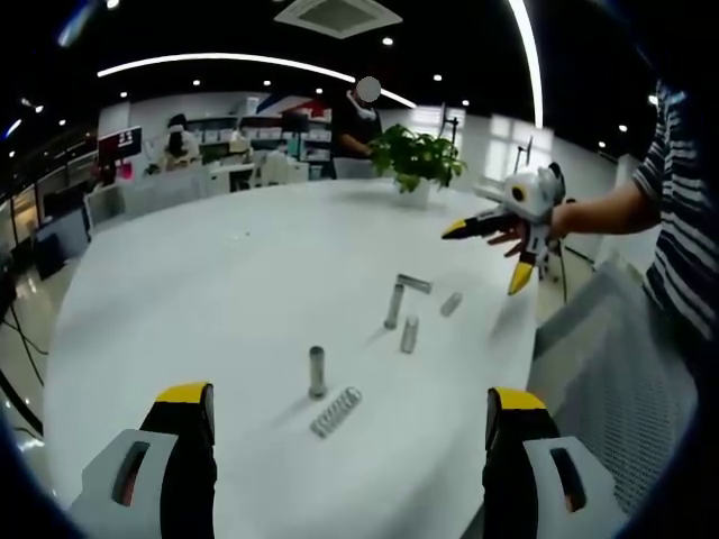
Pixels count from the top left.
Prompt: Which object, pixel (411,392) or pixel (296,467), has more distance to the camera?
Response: pixel (411,392)

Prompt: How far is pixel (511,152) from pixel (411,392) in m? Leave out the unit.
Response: 4.878

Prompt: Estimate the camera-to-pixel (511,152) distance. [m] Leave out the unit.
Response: 3.267

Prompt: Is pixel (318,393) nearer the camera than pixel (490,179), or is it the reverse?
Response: pixel (318,393)

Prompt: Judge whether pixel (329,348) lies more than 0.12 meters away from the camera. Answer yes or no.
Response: yes

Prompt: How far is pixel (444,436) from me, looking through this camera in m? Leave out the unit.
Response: 0.161

